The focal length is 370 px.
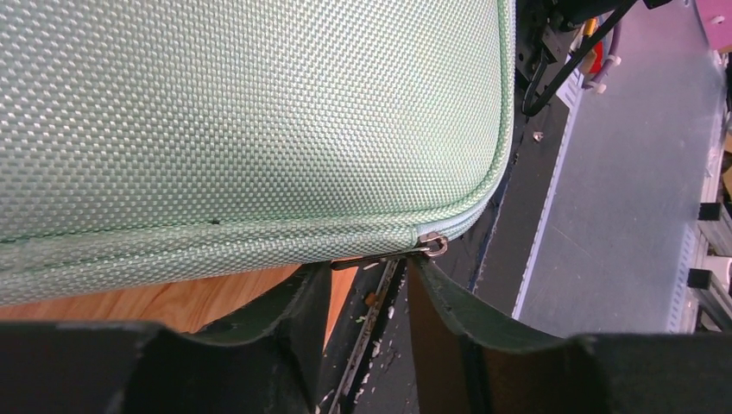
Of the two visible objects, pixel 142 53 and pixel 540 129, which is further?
pixel 540 129

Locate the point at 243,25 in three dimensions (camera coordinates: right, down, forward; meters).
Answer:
(-0.032, -0.046, 0.091)

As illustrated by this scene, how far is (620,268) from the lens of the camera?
0.413 metres

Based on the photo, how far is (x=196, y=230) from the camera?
0.085 metres

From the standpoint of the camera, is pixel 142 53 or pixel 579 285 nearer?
pixel 142 53

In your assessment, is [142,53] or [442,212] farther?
[442,212]

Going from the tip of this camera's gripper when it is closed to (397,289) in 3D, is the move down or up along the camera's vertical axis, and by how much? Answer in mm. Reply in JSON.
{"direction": "down", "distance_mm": 32}

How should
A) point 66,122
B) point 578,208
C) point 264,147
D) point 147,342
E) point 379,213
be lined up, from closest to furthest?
point 147,342, point 66,122, point 264,147, point 379,213, point 578,208

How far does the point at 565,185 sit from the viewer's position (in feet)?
1.129

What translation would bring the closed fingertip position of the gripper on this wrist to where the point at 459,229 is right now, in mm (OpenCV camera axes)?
(33, -11, -15)

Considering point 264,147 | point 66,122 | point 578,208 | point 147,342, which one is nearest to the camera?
point 147,342

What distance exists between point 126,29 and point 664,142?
0.599 m

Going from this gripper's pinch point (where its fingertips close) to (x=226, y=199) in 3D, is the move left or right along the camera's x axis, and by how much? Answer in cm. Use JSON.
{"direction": "left", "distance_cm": 3.4}

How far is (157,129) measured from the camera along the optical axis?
0.080 metres

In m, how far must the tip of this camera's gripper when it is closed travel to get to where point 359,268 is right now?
0.076

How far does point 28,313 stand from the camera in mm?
135

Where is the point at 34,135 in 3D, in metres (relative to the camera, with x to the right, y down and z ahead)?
(-0.063, -0.014, 0.069)

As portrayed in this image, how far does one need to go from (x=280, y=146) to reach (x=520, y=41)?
270 millimetres

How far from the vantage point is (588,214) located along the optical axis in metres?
0.370

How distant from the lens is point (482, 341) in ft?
0.200

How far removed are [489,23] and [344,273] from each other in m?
0.140

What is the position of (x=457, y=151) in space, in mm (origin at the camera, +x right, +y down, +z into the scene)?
(30, -21, 129)

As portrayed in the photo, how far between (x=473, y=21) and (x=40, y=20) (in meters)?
0.121

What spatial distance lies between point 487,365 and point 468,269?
0.229 m

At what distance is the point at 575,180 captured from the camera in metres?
0.354

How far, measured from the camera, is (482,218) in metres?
0.276
